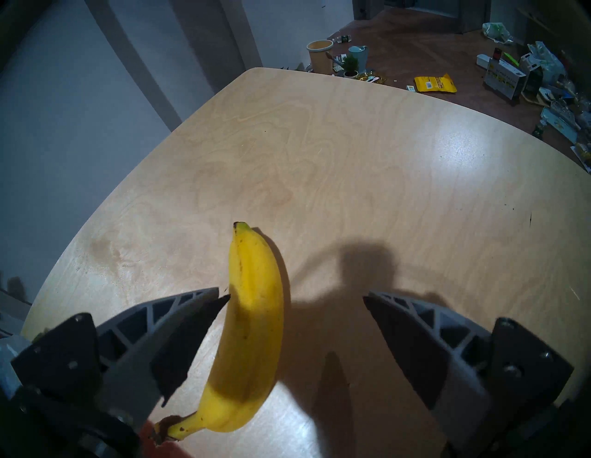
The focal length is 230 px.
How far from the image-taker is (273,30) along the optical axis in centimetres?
134.1

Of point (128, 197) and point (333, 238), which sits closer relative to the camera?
point (333, 238)

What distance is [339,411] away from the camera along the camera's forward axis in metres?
0.116

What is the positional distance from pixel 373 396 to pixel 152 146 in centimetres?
135.8

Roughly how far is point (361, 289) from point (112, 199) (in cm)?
30.0

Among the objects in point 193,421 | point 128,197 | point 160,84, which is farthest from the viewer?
point 160,84

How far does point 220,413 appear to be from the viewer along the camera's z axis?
103mm

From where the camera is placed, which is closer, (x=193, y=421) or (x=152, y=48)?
(x=193, y=421)

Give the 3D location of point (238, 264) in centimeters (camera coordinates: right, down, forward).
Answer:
(-3.4, 2.2, 13.9)

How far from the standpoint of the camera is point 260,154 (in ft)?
0.758

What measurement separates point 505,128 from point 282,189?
238mm

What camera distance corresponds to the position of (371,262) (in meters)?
0.154

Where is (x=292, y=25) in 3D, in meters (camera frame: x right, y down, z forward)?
(0.000, -1.510, 1.451)

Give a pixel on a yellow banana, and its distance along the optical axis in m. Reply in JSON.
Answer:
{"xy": [253, 336], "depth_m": 0.116}

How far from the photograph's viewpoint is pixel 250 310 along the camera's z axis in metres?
0.122

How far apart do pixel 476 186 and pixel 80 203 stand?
1.569 metres

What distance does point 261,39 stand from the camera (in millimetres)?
1304

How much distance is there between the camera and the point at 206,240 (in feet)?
0.633
